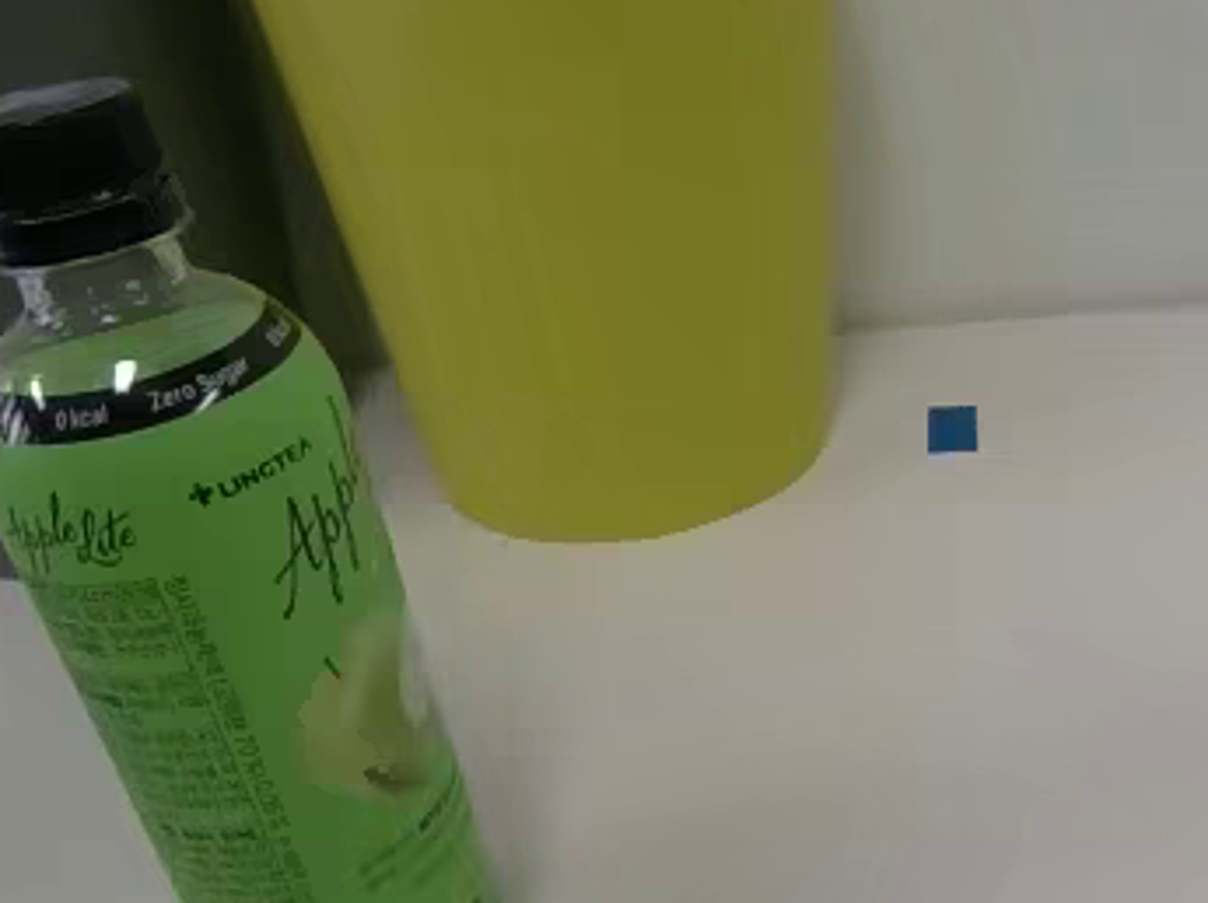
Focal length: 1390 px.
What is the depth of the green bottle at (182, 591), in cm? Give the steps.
Real span ≈ 6.0 cm
Opposite edges: (58, 650), (375, 502)
Span in the image = sqrt((375 - 58)^2 + (650 - 502)^2) = 350 px
Distance from the camera = focal length * real span / span in the image = 1390 * 6.0 / 350 = 23.8 cm
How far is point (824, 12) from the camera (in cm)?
43.8
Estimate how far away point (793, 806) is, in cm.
36.6
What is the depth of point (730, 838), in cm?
35.8
